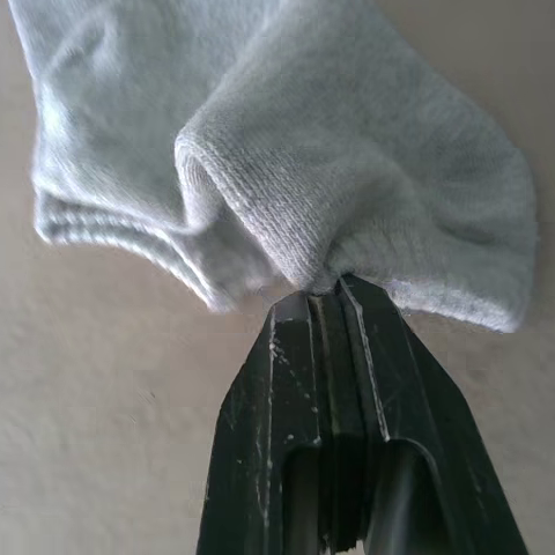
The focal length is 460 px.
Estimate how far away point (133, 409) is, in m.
0.116
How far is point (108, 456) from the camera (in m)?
0.113
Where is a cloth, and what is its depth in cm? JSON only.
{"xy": [243, 143], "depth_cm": 9.1}
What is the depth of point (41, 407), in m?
0.118
